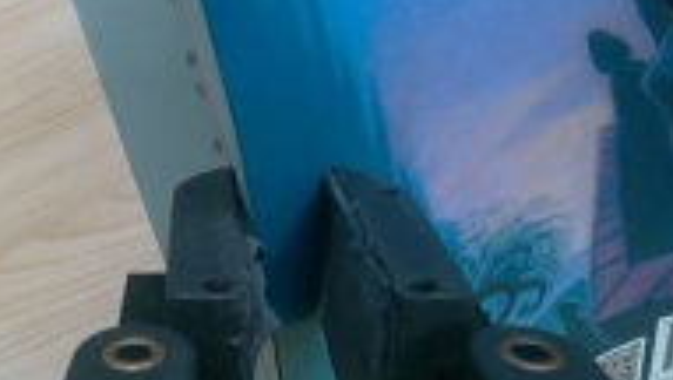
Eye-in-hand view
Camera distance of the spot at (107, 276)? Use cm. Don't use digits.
twenty-six centimetres

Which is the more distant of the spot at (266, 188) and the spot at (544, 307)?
the spot at (544, 307)

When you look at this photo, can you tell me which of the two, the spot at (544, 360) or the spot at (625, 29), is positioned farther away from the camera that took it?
the spot at (625, 29)

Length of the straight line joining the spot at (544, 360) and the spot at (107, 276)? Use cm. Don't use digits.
twenty-one centimetres

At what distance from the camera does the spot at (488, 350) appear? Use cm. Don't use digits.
seven centimetres

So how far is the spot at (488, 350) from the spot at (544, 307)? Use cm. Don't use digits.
eleven centimetres

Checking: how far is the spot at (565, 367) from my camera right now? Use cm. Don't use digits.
seven centimetres

